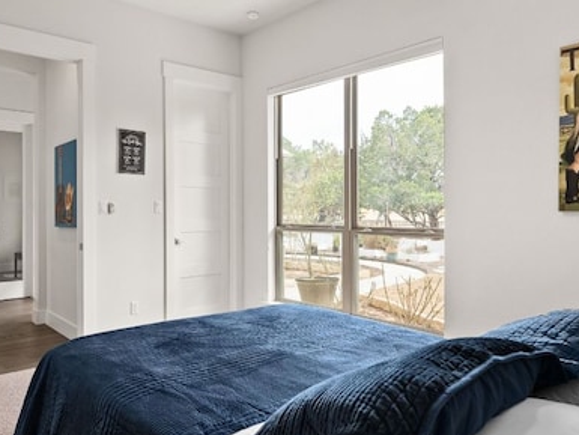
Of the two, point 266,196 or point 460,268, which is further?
point 266,196

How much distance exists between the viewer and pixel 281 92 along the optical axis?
4.48m

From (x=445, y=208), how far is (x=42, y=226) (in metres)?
3.97

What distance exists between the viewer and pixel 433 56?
3.46 meters

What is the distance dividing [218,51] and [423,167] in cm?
224

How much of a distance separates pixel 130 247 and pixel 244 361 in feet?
8.24

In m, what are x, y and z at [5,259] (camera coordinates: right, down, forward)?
(-3.55, 0.53, 6.10)

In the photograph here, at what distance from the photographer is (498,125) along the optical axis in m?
3.06

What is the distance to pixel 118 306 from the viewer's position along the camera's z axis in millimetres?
4003

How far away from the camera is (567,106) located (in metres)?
2.76

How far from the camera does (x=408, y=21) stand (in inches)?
137

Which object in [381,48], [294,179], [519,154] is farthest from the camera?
[294,179]

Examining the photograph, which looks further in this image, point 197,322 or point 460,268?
point 460,268

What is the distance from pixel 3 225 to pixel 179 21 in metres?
3.63

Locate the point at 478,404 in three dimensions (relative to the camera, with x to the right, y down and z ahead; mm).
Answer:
(360, 356, 1024)

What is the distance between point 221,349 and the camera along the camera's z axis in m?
2.00

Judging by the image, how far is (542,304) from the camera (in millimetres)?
2893

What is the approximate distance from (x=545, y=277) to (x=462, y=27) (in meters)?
1.55

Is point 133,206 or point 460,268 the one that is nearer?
point 460,268

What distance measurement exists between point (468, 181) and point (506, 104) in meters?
0.49

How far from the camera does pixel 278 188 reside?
15.3 feet

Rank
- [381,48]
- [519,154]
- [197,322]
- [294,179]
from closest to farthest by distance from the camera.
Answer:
[197,322]
[519,154]
[381,48]
[294,179]

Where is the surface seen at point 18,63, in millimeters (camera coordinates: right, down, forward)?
(-2800, -1587, 5004)
